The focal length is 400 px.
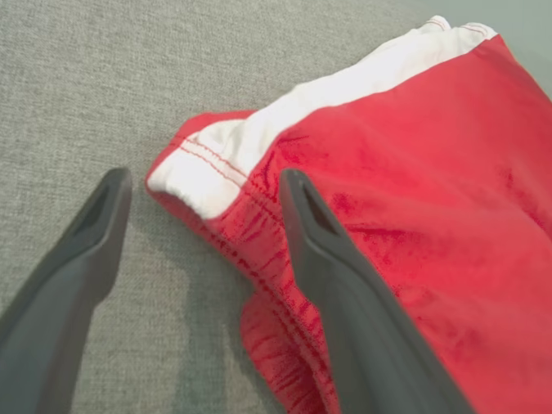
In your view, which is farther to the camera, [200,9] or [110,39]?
[200,9]

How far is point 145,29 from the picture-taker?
0.164 m

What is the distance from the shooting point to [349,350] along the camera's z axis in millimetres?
74

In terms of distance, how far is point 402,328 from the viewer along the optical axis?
7.2 centimetres

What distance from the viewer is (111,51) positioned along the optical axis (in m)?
0.150

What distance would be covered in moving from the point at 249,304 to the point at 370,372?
75 mm

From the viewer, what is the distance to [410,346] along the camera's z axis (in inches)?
2.76

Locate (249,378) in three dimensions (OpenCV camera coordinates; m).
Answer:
(-0.009, 0.054, 0.134)

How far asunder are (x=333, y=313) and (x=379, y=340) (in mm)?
11

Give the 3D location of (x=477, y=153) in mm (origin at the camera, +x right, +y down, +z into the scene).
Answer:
(110, -31, 242)

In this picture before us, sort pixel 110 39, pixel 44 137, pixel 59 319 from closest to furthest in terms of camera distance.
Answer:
pixel 59 319 → pixel 44 137 → pixel 110 39

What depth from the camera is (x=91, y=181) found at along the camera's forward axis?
0.417 ft

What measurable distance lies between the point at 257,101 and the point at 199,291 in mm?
92

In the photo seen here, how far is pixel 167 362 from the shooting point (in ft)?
0.401

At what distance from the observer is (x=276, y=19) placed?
219mm

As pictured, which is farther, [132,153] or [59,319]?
[132,153]

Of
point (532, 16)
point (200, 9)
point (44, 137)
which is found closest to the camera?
point (44, 137)

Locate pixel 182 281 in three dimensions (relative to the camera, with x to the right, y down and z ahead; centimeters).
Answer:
(-3.1, 2.5, 13.3)

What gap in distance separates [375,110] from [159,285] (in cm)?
13.9

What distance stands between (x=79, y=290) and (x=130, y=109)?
0.312ft

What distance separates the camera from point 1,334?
5.7 cm

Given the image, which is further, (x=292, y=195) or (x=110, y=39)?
(x=110, y=39)

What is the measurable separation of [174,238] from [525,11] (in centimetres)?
89.6
